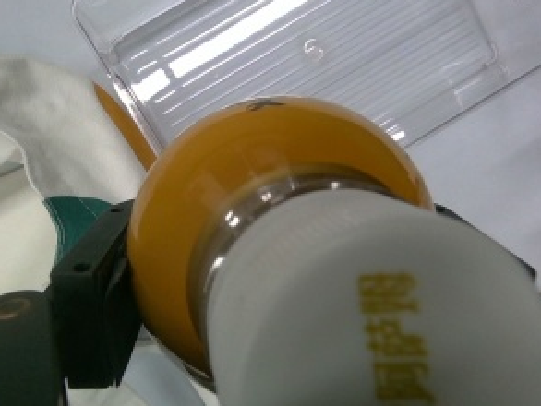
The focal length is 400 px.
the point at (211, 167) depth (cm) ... 8.3
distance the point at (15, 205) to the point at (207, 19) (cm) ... 18.5
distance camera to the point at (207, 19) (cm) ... 27.3
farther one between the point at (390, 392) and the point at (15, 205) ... point at (15, 205)
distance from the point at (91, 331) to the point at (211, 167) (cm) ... 4.2
